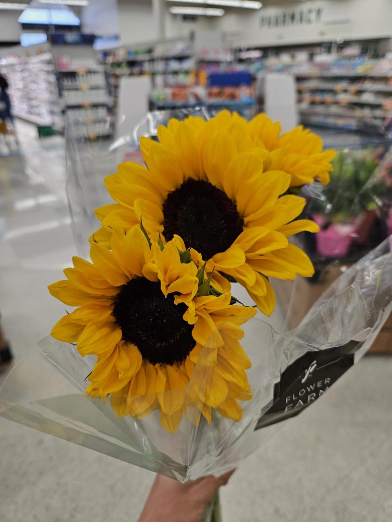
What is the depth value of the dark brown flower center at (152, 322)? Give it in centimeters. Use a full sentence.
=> The depth of the dark brown flower center at (152, 322) is 26.1cm.
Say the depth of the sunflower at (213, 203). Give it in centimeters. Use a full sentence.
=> Looking through the camera, the sunflower at (213, 203) is about 29.7cm away.
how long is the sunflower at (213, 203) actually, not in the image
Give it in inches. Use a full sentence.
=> At full length, the sunflower at (213, 203) measures close to 4.9in.
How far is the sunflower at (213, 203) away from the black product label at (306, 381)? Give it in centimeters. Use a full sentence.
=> The distance of the sunflower at (213, 203) from the black product label at (306, 381) is about 12.4cm.
